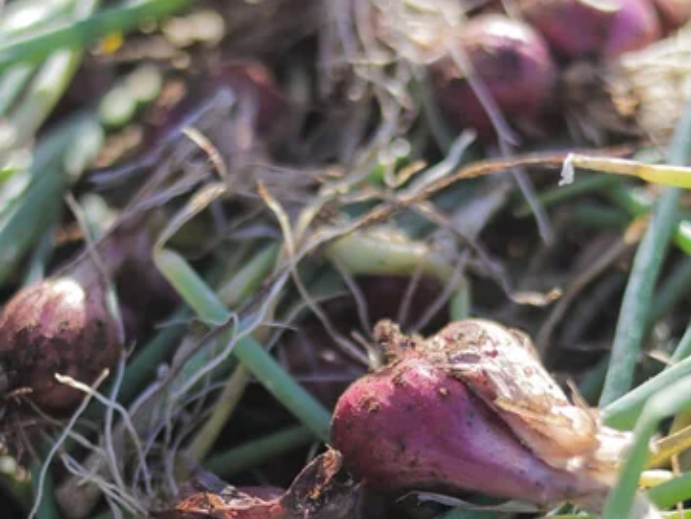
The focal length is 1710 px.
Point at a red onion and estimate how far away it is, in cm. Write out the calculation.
Location: (471, 420)
Edges: (341, 397), (621, 451)
Apparent size = sqrt((621 - 341)^2 + (451 - 397)^2) = 285 px
Real size: about 5.0 cm
Distance = focal length * real size / apparent size = 1710 * 5.0 / 285 = 30.0 cm
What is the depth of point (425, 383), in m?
0.30
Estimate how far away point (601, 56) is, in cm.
41.7
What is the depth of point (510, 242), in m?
0.41
